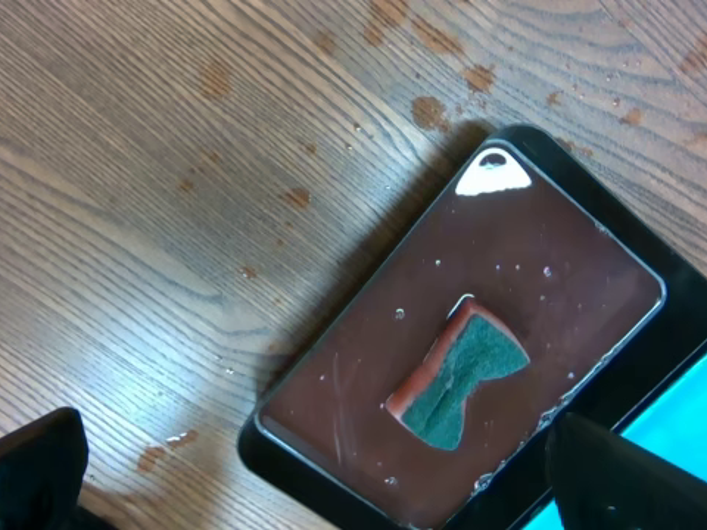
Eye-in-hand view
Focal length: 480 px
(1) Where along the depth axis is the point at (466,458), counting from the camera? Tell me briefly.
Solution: It's roughly 35.6 cm from the lens.
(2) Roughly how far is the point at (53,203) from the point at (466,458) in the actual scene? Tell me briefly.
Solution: roughly 33.5 cm
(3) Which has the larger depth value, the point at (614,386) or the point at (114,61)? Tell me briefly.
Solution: Farther: the point at (614,386)
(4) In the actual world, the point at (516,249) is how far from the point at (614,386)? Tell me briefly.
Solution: It's about 11.5 cm.
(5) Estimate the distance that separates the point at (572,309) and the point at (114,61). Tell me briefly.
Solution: I get 33.5 cm.
